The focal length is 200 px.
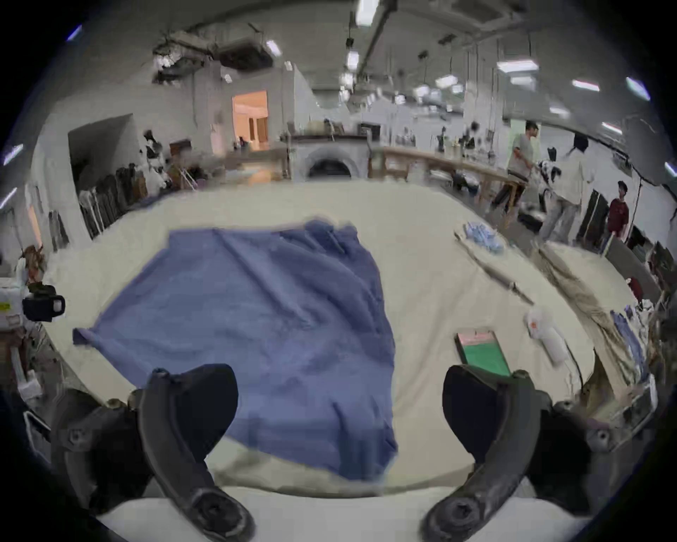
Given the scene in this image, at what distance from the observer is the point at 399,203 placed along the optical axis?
2.460ft

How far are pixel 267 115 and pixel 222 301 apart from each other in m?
6.83

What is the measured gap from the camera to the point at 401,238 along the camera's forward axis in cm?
50.4

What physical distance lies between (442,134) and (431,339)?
6977 millimetres

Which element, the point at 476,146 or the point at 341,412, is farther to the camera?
the point at 476,146

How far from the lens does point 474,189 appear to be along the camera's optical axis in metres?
3.31

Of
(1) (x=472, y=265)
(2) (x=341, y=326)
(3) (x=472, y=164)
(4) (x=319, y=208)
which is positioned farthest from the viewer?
(3) (x=472, y=164)

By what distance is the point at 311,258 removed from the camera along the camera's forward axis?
1.198 ft

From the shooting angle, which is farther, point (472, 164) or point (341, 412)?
point (472, 164)

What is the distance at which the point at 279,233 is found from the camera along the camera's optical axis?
450 millimetres

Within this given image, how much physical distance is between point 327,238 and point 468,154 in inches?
172.20

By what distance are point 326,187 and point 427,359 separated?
853 mm

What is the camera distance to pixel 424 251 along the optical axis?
0.46 metres

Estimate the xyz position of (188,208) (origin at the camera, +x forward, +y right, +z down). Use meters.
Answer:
(0.726, -0.691, -0.287)

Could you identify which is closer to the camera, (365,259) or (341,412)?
(341,412)

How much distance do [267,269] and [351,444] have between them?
0.31 m

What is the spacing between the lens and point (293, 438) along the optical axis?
6.37 inches

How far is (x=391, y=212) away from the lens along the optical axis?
2.145 feet

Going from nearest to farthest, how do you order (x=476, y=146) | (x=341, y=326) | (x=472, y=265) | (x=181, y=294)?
(x=341, y=326)
(x=181, y=294)
(x=472, y=265)
(x=476, y=146)

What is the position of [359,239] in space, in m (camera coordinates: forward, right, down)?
(0.490, 0.053, -0.079)

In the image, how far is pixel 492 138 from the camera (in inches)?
155.10

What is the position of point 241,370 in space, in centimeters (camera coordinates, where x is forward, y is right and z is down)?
(21.9, -12.6, 12.8)

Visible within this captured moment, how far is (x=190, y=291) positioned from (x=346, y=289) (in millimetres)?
301
